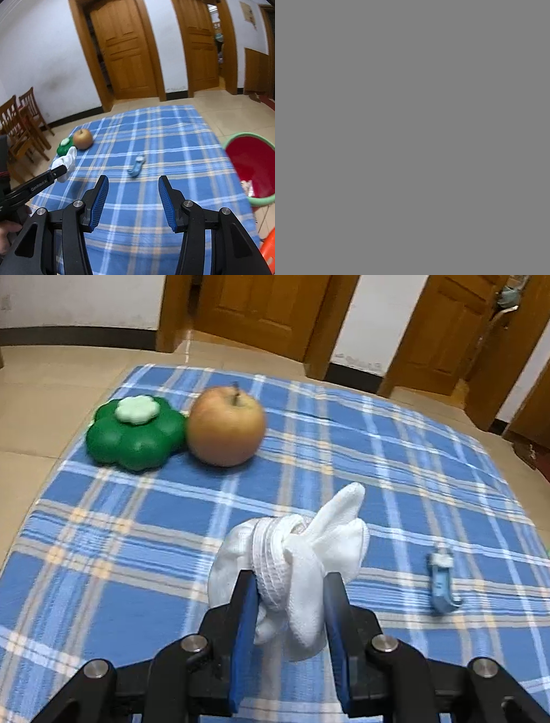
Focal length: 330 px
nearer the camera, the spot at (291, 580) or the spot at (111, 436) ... The spot at (291, 580)
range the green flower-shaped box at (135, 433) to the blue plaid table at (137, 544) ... 9.5 cm
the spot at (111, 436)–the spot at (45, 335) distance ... 199.9 cm
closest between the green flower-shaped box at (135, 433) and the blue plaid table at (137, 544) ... The blue plaid table
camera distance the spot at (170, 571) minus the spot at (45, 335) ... -127.0 cm
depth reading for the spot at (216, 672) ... 6.9 cm
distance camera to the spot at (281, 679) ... 16.9 cm
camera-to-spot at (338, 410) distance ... 40.6 cm
